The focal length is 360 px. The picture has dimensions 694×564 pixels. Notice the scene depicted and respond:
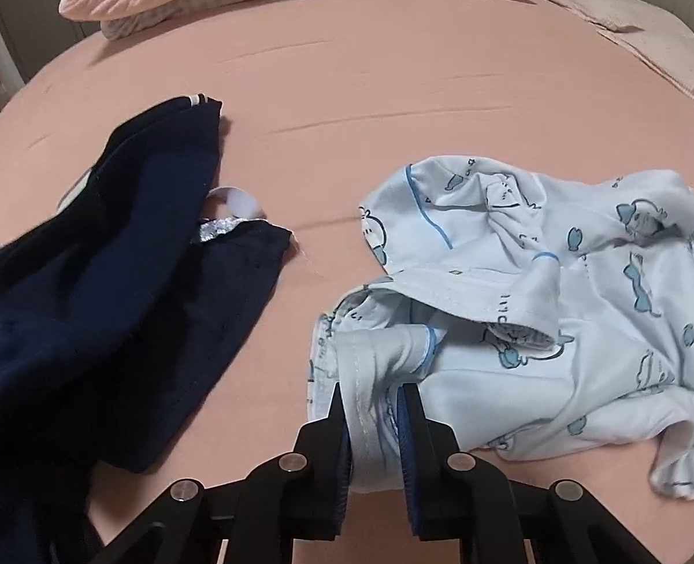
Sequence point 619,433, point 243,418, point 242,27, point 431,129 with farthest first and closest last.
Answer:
point 242,27 → point 431,129 → point 243,418 → point 619,433

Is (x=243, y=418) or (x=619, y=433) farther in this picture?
(x=243, y=418)

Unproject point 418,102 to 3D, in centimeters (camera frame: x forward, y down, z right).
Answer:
(28.5, -16.2, 6.1)

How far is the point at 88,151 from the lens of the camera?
0.309 m

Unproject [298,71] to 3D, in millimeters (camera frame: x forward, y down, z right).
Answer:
(335, -229, -56)

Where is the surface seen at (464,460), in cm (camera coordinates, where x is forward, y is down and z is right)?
(7.0, 4.0, 2.6)

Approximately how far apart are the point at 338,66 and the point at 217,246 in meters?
0.259

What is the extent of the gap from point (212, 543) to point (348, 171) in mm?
227

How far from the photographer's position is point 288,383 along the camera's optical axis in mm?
167

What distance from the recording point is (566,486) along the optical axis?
57 mm

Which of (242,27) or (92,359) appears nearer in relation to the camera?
(92,359)

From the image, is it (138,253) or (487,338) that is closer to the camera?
(487,338)

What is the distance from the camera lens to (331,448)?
8.0 centimetres

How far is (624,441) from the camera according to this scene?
0.113m

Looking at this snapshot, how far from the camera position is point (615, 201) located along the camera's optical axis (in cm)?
13.9

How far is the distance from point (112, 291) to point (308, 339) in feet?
0.344

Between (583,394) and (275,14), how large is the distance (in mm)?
669

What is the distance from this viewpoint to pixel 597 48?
1.316 feet

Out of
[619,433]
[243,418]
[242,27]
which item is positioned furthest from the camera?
[242,27]

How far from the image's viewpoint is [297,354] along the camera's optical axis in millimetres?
174

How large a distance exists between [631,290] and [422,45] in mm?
375

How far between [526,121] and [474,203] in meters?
0.154

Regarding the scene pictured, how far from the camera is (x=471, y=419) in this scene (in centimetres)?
11.7
